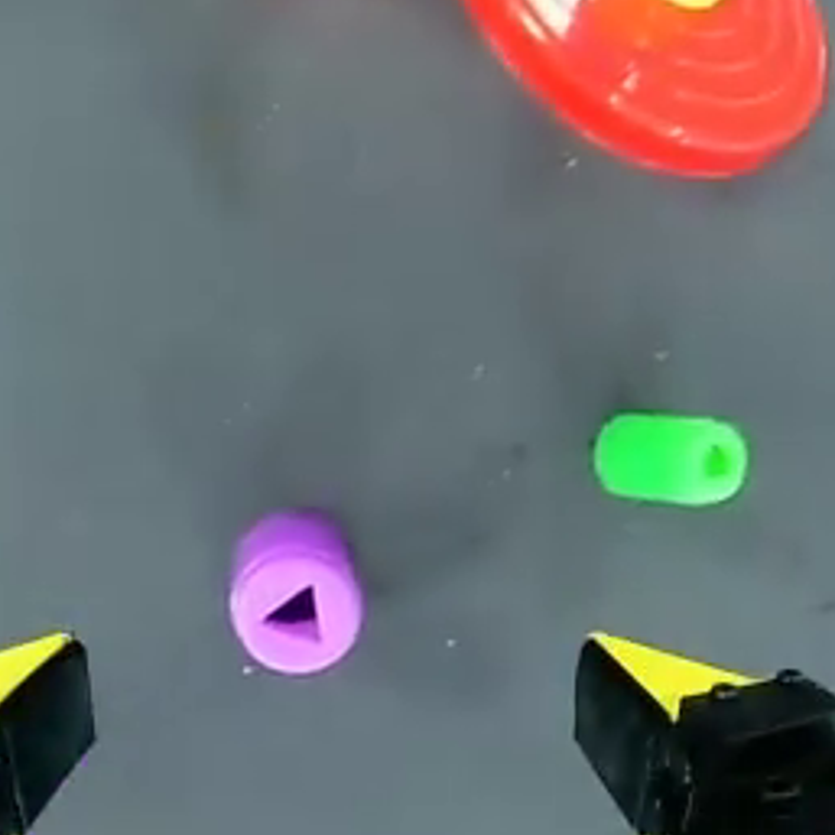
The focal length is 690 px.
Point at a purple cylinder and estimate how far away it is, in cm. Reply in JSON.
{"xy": [297, 592], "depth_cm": 16.5}
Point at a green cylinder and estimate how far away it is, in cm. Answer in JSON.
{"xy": [670, 462], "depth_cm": 18.1}
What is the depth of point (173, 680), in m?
0.208
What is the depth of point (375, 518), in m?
0.216
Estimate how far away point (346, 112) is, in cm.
21.6
